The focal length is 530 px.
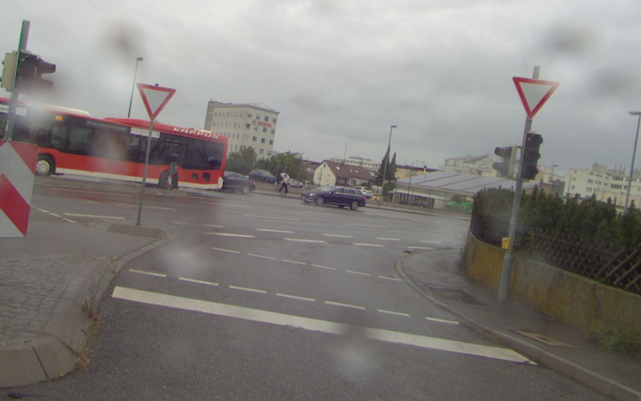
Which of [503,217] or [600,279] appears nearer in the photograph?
[600,279]

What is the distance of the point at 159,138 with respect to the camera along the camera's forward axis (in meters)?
25.6

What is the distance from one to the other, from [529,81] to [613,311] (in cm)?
417

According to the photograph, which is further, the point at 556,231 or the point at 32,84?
the point at 556,231

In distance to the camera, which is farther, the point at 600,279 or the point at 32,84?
the point at 600,279

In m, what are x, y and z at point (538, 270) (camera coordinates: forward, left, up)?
(10.00, -3.90, -1.20)

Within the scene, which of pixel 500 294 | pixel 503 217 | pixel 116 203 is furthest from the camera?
pixel 503 217

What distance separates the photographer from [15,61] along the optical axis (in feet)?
26.2

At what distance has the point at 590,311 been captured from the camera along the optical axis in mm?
8327

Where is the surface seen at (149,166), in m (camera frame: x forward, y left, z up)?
(25.31, 8.32, 1.57)

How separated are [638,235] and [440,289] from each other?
3938 millimetres

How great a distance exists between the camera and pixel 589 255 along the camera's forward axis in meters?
8.66

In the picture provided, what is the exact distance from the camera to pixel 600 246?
27.7ft

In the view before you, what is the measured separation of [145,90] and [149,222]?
3775 mm

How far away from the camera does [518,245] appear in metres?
10.9

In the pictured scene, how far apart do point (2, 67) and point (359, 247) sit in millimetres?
11403

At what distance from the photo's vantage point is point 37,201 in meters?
4.19

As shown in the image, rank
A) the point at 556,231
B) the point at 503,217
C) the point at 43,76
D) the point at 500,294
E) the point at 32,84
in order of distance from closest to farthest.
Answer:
the point at 32,84 → the point at 43,76 → the point at 556,231 → the point at 500,294 → the point at 503,217

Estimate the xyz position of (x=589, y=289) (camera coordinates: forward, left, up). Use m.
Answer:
(8.44, -4.03, -1.27)

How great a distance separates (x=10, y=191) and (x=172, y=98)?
289 inches

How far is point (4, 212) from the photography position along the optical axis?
4.05 meters

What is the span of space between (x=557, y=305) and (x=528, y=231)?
6.29ft

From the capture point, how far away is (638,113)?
3072 centimetres
